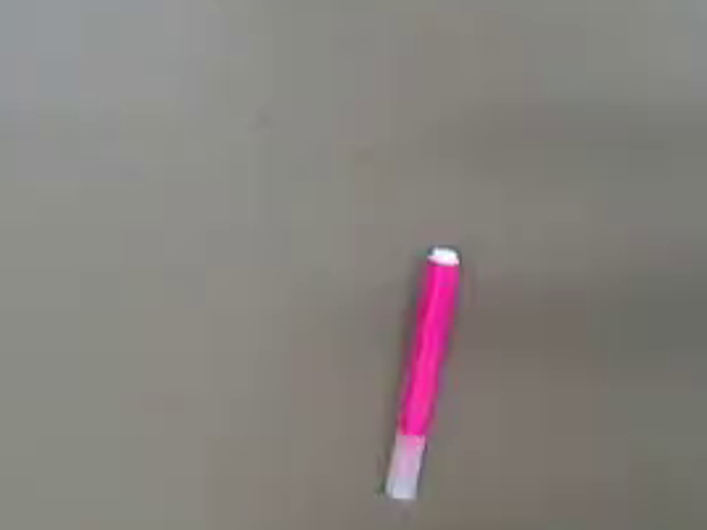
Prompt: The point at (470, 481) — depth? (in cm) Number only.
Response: 54.5

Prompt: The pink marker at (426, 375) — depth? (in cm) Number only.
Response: 52.4

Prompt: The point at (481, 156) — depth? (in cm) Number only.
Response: 51.4

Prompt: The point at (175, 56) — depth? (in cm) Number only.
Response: 50.2

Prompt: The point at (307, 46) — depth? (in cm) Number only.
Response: 50.2

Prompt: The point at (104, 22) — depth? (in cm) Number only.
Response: 49.7

